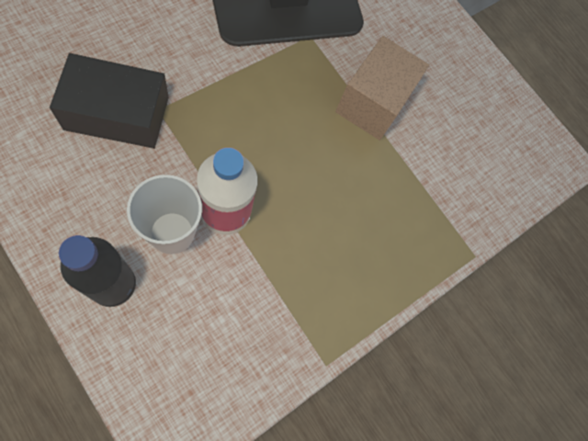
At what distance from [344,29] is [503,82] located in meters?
0.258

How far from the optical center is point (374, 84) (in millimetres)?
639

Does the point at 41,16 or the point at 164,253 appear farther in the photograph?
the point at 41,16

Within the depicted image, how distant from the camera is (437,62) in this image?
0.756 metres

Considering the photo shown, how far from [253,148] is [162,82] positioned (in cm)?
14.2

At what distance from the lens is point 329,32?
731 millimetres

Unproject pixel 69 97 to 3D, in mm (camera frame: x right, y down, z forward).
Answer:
(-267, -146, 587)

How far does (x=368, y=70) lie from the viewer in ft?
2.115

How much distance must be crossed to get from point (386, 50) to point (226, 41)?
226mm

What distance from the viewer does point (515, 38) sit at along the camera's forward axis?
1920 millimetres

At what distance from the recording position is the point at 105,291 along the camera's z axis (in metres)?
0.495

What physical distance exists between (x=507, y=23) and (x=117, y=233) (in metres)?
1.871

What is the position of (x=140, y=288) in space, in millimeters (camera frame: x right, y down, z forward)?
(-184, 81, 590)

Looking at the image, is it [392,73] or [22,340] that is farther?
[22,340]

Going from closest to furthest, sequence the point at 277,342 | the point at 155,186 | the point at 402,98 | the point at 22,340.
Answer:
1. the point at 155,186
2. the point at 277,342
3. the point at 402,98
4. the point at 22,340

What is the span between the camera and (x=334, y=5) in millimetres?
748

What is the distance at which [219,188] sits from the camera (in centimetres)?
51.0

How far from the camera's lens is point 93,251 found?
43.8 centimetres

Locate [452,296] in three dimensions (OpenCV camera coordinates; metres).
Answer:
(0.500, 0.239, 1.561)

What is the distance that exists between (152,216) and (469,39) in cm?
55.8

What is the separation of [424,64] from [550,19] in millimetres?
1676

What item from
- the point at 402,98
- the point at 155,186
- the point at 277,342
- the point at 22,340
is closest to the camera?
the point at 155,186
